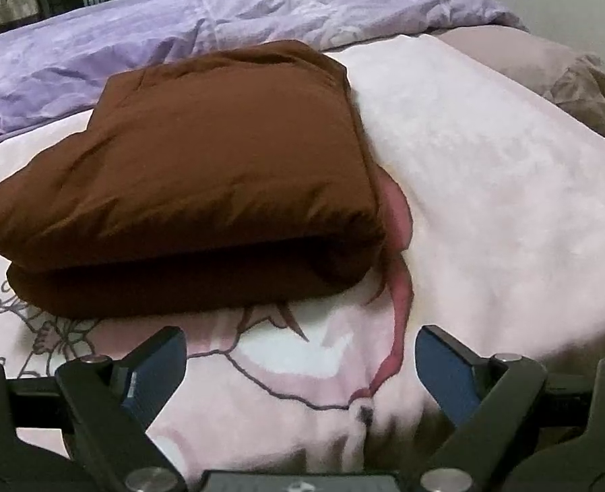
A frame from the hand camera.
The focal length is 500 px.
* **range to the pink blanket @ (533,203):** 13.2 inches
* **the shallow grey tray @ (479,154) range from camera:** Not in this picture
